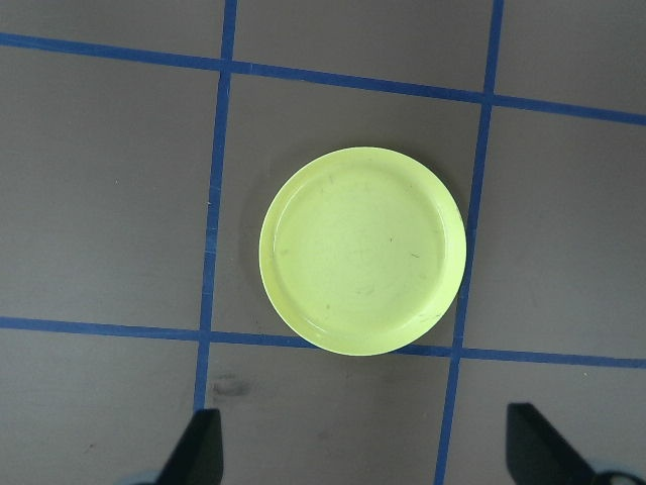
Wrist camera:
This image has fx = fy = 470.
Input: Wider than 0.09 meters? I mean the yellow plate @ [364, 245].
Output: yes
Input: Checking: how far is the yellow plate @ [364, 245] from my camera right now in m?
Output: 0.426 meters
